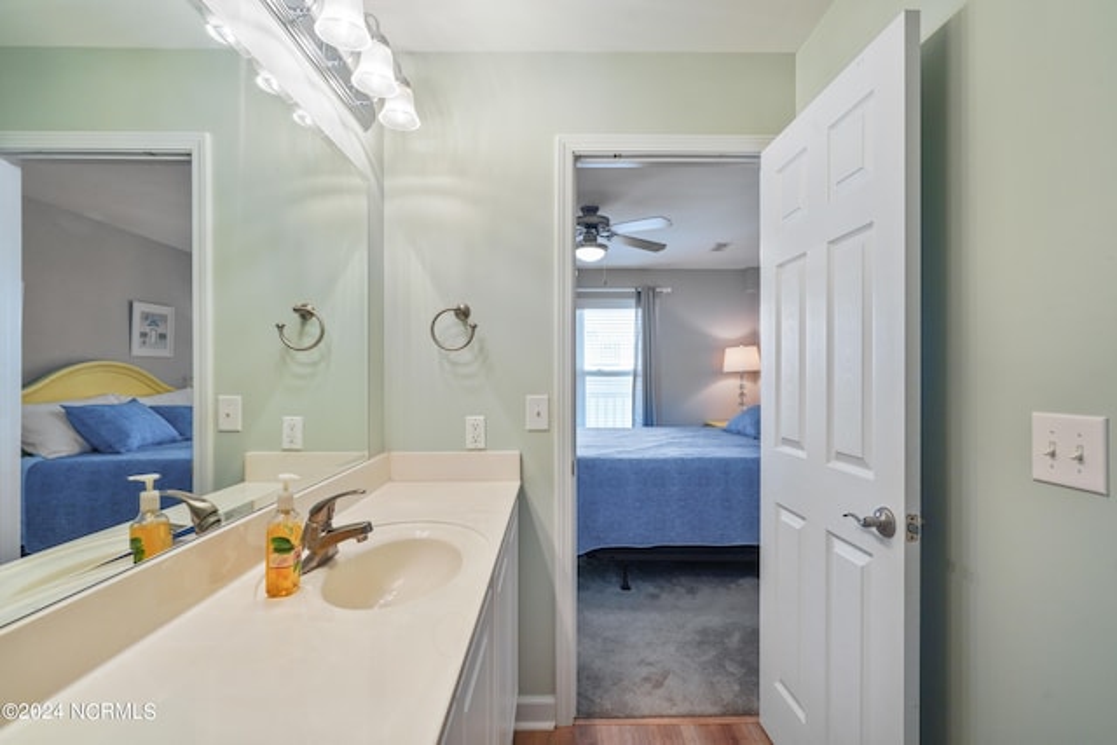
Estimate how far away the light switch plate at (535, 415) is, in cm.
162.3
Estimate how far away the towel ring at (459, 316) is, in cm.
161.1
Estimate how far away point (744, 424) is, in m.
3.663
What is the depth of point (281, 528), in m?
0.819
